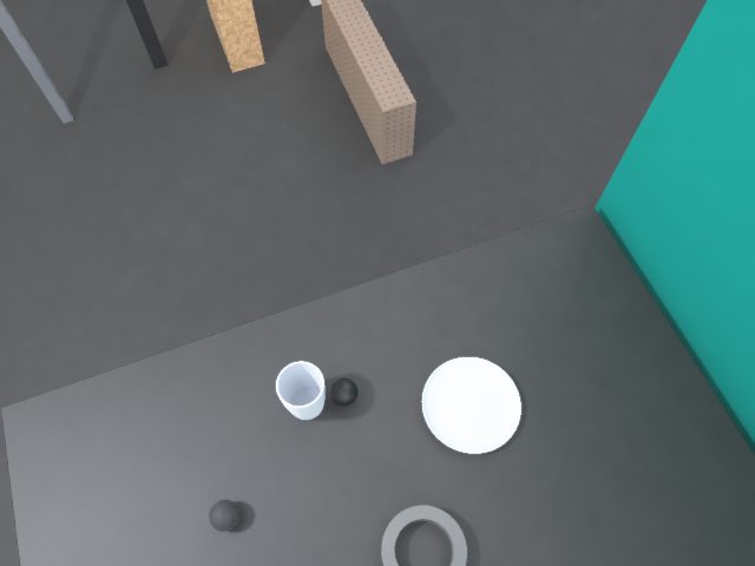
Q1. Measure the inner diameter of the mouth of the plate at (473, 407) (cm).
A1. 13.9 cm

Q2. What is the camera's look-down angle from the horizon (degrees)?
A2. 63 degrees

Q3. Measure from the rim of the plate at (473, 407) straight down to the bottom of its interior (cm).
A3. 1.0 cm

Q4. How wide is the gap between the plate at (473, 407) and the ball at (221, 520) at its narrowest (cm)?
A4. 28.0 cm

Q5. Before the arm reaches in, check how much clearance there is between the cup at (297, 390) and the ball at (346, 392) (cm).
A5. 0.8 cm

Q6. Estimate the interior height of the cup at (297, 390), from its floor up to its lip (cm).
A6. 8.6 cm

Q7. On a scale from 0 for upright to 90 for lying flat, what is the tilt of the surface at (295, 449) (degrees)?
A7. 90 degrees

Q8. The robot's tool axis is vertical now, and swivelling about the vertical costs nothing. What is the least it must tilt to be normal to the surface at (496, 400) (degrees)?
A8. 0 degrees

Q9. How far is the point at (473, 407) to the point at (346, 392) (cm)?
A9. 18.8 cm

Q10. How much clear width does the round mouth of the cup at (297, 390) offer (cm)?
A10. 6.0 cm

